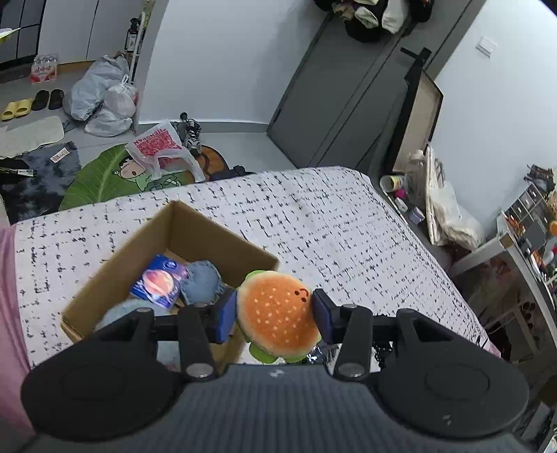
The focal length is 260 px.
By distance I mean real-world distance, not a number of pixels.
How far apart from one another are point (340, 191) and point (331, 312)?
1.901ft

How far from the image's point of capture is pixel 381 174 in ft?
2.836

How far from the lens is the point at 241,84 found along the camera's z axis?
1306mm

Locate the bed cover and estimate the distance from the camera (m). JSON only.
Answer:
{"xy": [331, 222], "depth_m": 0.551}

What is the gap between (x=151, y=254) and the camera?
0.987 feet

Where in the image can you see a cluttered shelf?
(529, 222)

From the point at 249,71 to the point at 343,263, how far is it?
1.275m

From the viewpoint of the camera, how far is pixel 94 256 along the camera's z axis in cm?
28.5

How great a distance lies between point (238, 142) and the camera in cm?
151.3

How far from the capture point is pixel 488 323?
74.4 cm

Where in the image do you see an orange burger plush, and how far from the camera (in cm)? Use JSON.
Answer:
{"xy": [277, 315], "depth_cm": 12.8}

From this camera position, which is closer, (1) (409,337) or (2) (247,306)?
(1) (409,337)

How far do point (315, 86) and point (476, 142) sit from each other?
37.92 inches

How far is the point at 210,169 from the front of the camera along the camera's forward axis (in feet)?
3.973

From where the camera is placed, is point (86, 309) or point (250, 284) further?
point (86, 309)

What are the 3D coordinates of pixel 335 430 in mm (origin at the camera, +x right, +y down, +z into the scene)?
(12, 40, 40)

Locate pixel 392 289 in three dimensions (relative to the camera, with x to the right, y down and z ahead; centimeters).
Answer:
(23.9, 11.8, 48.2)

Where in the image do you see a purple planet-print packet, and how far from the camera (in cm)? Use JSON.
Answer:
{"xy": [160, 282], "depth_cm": 28.2}

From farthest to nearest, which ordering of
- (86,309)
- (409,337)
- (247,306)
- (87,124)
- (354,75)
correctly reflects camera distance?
(354,75) → (87,124) → (86,309) → (247,306) → (409,337)

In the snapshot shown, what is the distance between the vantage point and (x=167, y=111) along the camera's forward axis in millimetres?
1181

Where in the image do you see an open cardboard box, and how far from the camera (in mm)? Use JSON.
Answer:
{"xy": [146, 239], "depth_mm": 270}

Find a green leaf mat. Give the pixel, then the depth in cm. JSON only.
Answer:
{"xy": [100, 178], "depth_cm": 88.7}

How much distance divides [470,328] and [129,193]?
1.237 metres
